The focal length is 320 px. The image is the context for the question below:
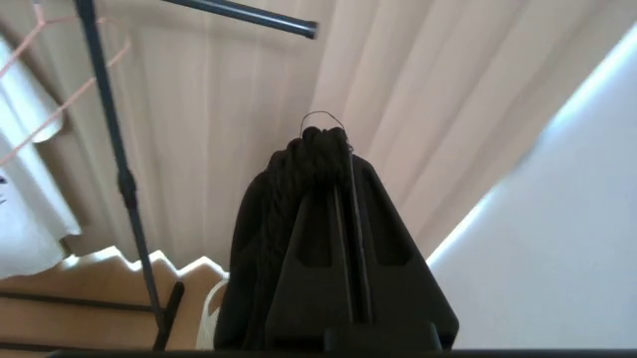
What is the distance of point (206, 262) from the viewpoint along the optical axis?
1.418m

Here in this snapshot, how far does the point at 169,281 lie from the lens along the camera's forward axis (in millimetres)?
1328

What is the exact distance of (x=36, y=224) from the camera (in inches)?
33.80

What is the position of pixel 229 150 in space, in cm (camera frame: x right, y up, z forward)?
(-26.2, 8.4, 95.5)

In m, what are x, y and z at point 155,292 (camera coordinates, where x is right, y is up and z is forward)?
(-0.485, -0.338, 0.958)

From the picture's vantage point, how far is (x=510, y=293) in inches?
35.40

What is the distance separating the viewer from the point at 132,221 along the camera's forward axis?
0.715 metres

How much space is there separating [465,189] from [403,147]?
0.925 feet

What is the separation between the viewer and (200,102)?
85.8cm

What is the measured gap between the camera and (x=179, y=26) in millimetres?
709

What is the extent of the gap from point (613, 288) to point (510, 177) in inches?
15.71

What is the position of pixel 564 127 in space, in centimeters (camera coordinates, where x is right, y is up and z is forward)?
(63.4, 13.3, 83.1)

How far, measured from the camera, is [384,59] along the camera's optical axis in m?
0.747

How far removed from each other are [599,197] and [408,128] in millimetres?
447

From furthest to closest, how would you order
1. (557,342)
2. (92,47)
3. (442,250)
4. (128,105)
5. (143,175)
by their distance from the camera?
1. (442,250)
2. (143,175)
3. (128,105)
4. (557,342)
5. (92,47)

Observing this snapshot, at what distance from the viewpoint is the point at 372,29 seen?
70.1 centimetres

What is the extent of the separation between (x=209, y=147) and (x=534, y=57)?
2.848ft

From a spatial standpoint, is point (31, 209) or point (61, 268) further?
point (61, 268)

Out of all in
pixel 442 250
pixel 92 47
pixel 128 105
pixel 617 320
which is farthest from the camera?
pixel 442 250

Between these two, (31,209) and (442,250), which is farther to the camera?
(442,250)

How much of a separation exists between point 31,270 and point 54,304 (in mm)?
311

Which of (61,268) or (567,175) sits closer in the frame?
(567,175)

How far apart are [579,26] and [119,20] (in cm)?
100.8
